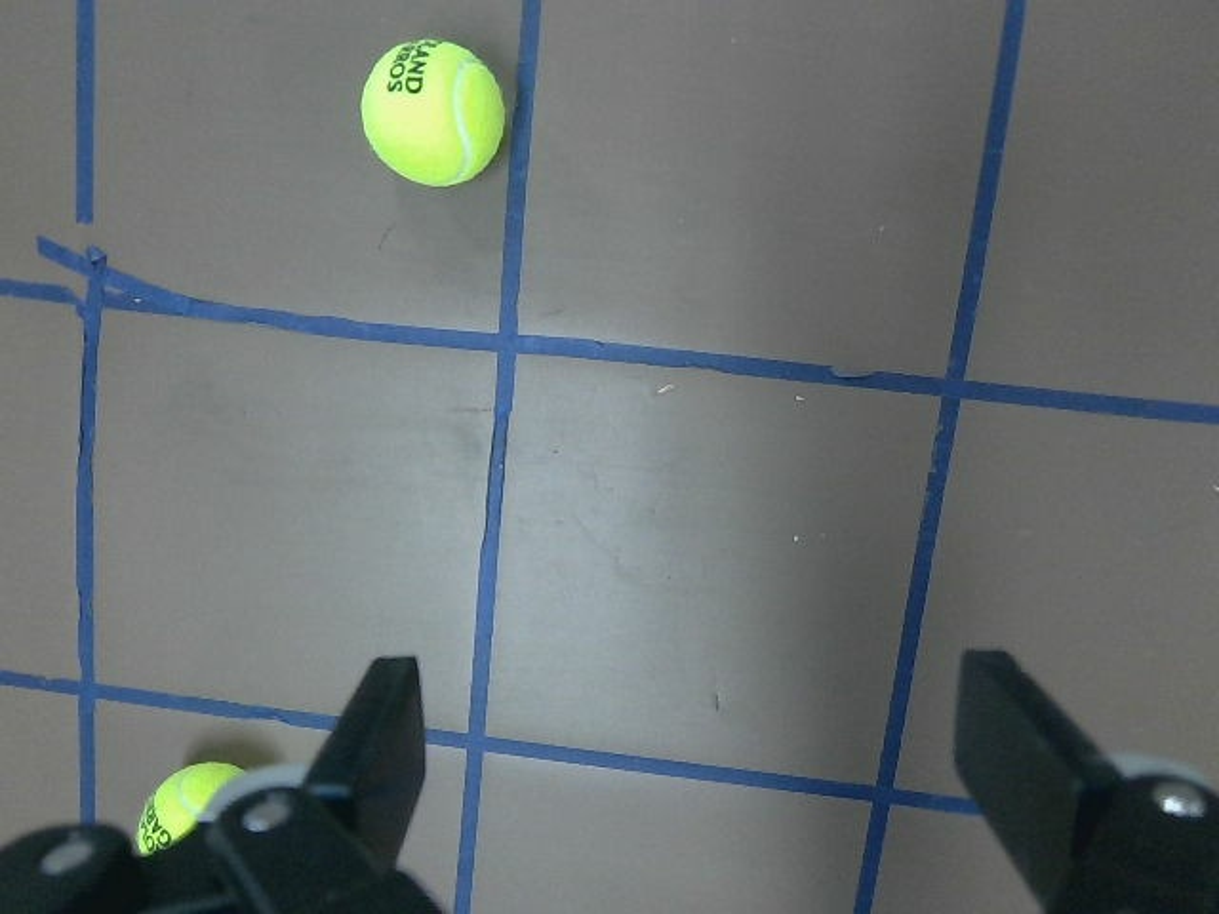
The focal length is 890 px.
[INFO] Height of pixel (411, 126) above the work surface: 0.061 metres.
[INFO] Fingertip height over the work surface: 0.332 metres.
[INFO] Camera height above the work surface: 0.482 metres.
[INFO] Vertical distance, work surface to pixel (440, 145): 0.056 metres.
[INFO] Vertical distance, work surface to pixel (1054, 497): 0.000 metres.
